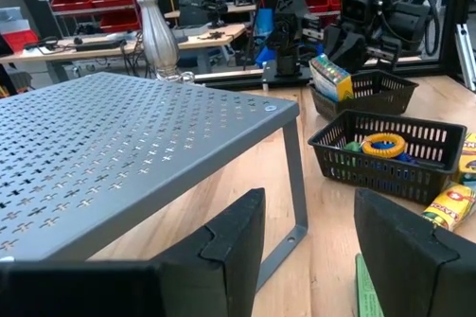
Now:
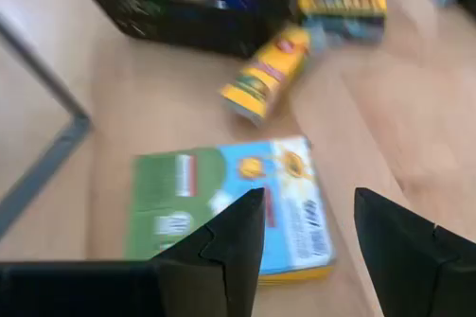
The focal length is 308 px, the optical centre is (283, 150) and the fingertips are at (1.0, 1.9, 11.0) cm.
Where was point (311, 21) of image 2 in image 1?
[470, 182]
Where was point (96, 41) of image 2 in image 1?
[304, 177]
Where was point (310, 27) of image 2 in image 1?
[471, 186]
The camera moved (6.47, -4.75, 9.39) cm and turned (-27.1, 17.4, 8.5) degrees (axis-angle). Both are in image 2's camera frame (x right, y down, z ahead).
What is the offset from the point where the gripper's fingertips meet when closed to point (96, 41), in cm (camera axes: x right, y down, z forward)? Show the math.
In image 1: (304, 177)
Lens distortion: small
Without the rotation = (304, 177) rotated by (27.1, -17.4, -8.5) degrees = (198, 27)
Parallax in x = 198 - 96 = 102 px
Pixels from centre = 198 - 283 = -85 px
Depth = (focal length * move right - pixels from centre * move ahead) / parallax = (308 * 6.47 - (-85) * 9.39) / 102 = (1992.76 - (-798.15)) / 102 = 2790.91 / 102 = 27.4 cm
Right of the camera: about -16.9 cm
Down from the camera: about -9.9 cm
From the fingertips = (right, down, depth) - fingertips = (-16.9, -9.9, 27.4) - (1.0, 1.9, 11.0) = (-17.9, -11.8, 16.4) cm
Is that point where the fingertips would close? no
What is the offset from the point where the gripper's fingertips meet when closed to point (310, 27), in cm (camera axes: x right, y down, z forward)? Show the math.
In image 1: (471, 186)
Lens distortion: small
Without the rotation = (471, 186) rotated by (27.1, -17.4, -8.5) degrees = (360, 19)
Parallax in x = 360 - 310 = 50 px
Pixels from centre = 360 - 283 = 77 px
Depth = (focal length * move right - pixels from centre * move ahead) / parallax = (308 * 6.47 - 77 * 9.39) / 50 = (1992.76 - 723.03) / 50 = 1269.73 / 50 = 25.4 cm
Right of the camera = (x - centre x) * depth / focal length = (310 - 283) * 25.4 / 308 = 2.2 cm
Down from the camera = (y - centre y) * depth / focal length = (27 - 150) * 25.4 / 308 = -10.1 cm
From the fingertips = (right, down, depth) - fingertips = (2.2, -10.1, 25.4) - (1.0, 1.9, 11.0) = (1.2, -12.0, 14.4) cm
Is that point where the fingertips would close? no
